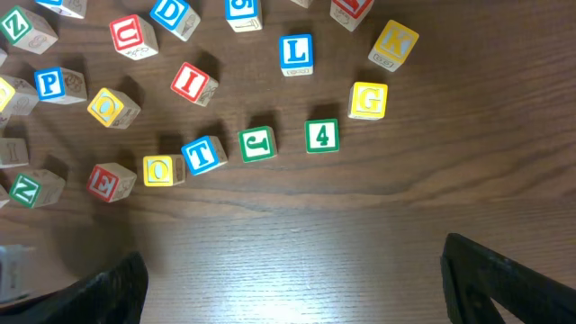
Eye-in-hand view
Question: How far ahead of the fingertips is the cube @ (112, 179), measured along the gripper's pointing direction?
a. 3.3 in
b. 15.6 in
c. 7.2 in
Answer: c

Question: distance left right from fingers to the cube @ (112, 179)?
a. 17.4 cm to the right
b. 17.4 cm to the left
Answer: b

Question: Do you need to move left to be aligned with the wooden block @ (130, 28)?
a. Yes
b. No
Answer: a

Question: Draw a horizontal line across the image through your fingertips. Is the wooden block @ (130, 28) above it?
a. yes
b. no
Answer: a

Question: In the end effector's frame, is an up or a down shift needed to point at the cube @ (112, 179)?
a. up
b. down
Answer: b

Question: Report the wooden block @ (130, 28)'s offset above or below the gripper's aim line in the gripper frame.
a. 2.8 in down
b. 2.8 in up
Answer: b

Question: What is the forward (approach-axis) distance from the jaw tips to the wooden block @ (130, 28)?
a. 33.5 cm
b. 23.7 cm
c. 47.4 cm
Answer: b

